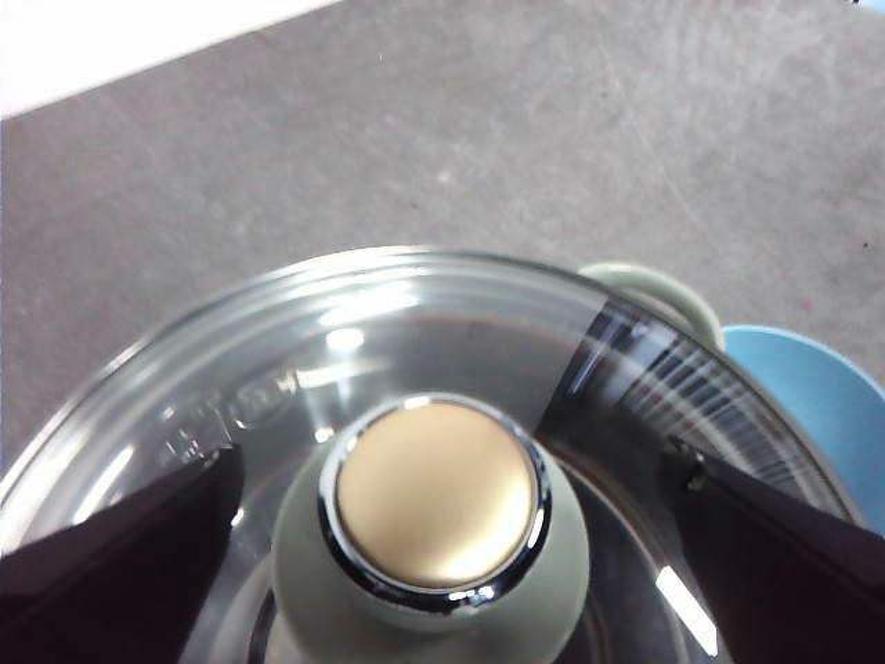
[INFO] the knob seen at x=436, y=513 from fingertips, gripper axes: 0.3 cm left, then 0.3 cm down, then 1.5 cm back
